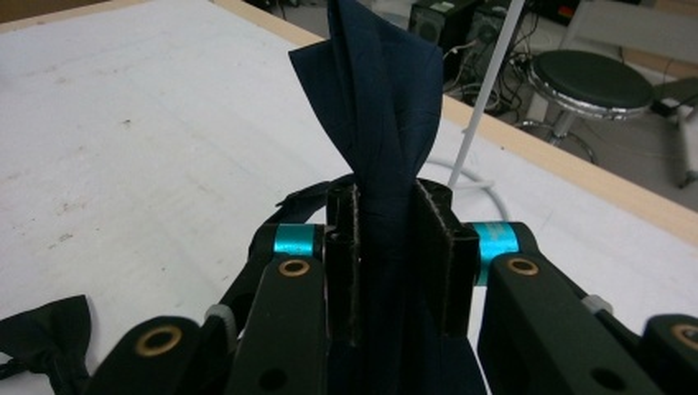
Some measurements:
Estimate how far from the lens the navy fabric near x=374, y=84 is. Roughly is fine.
10cm
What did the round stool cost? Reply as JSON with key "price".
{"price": "can't tell from the photo"}
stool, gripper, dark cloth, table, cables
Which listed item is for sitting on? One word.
Stool
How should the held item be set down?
Lower it gently, then open the jaws.
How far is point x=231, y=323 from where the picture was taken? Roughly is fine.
6cm
